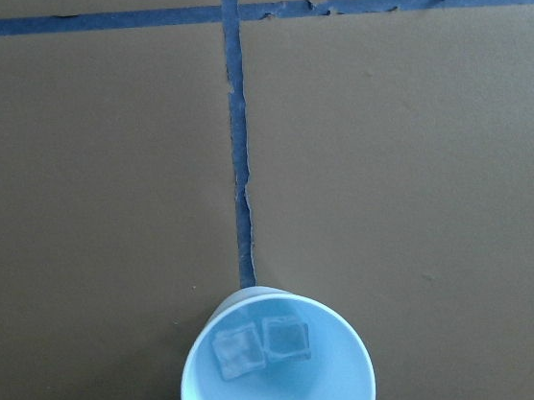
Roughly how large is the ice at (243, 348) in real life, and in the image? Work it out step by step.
True size ≈ 2.5 cm
Edge pixels: (217, 358), (260, 343)
Size in the image = √((260 − 217)² + (358 − 343)²) = 46 px
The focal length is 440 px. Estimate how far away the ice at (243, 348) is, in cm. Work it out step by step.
Depth = focal length × true size / size in the image = 440 × 2.5 / 46 = 23.9 cm
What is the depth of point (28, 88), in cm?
25.6
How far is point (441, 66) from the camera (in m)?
0.261
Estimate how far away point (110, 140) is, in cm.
25.7
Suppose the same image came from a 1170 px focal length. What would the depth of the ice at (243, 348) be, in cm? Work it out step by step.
Depth = focal length × true size / size in the image = 1170 × 2.5 / 46 = 63.6 cm
